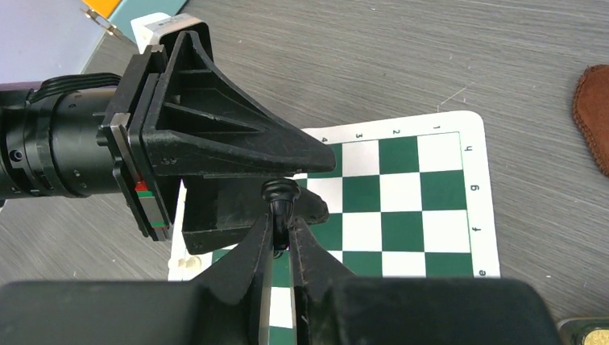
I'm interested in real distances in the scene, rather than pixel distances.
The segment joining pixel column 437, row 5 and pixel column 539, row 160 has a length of 194 mm.
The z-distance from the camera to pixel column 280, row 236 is 138 mm.
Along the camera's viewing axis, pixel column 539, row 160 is 304 mm out.
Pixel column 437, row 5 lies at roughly 382 mm from the camera.
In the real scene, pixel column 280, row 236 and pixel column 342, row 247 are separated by 208 mm, point to point.
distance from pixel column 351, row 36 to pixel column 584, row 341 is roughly 341 mm
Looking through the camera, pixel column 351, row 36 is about 406 mm away.
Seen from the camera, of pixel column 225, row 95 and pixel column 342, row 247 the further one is pixel column 342, row 247.
